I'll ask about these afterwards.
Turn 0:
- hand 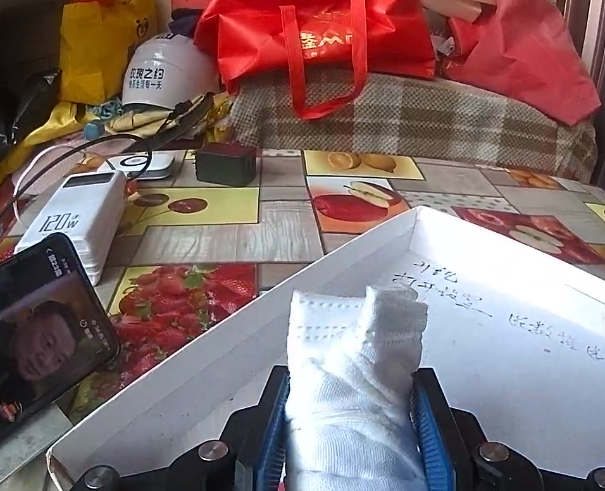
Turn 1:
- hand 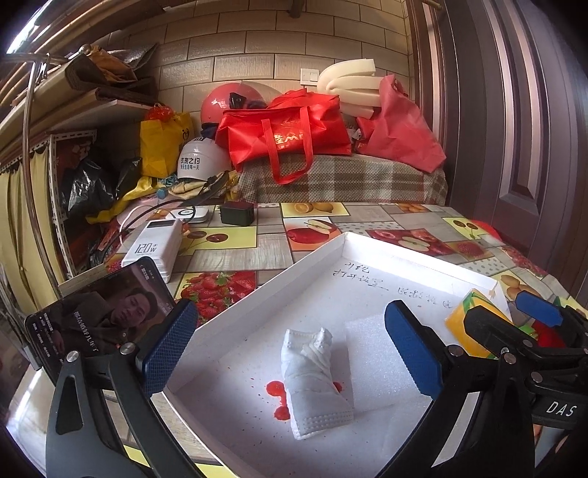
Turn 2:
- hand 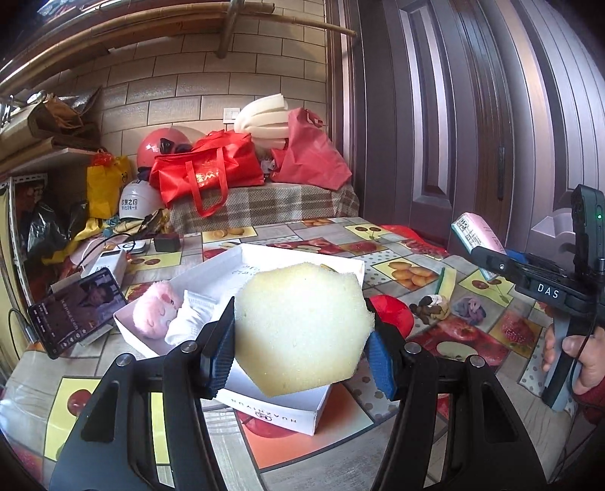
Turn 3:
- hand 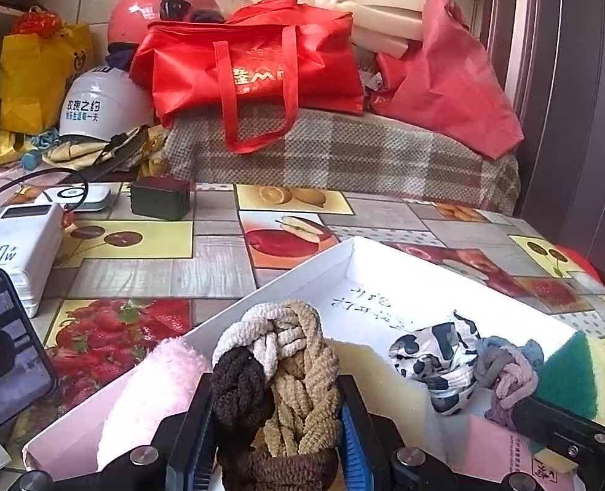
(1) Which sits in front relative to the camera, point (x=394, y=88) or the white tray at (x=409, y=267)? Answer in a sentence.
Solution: The nearer one is the white tray at (x=409, y=267).
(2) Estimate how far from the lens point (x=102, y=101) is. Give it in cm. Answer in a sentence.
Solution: It's roughly 63.5 cm from the lens.
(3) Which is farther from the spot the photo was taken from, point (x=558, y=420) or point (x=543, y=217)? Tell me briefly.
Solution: Probably point (x=543, y=217).
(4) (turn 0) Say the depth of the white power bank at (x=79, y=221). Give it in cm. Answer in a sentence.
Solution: That's 26.0 cm.
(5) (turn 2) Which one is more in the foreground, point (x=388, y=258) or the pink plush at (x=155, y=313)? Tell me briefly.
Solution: the pink plush at (x=155, y=313)
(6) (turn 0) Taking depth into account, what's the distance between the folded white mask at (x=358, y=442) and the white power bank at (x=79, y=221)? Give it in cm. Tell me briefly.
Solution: approx 26.2 cm
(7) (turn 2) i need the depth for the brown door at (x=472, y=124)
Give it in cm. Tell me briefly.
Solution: About 53.5 cm from the camera.
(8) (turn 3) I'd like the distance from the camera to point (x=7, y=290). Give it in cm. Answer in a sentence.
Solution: The depth is 15.0 cm.
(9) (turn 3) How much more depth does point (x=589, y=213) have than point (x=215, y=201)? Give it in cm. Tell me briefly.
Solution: About 25.8 cm further away.
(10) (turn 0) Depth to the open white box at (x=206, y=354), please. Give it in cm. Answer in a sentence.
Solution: It's roughly 16.1 cm from the lens.
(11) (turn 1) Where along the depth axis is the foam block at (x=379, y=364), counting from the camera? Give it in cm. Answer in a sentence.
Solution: The camera is 16.4 cm from the foam block at (x=379, y=364).
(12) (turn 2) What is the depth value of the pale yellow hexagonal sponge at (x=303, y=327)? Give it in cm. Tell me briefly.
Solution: Approximately 9.2 cm.
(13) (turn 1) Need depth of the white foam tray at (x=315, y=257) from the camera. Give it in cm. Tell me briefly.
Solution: 27.4 cm.
